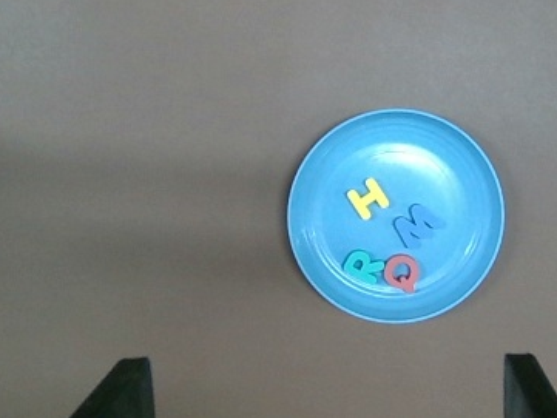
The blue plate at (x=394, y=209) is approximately 19.6cm in width.
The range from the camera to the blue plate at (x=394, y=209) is 55.8cm.
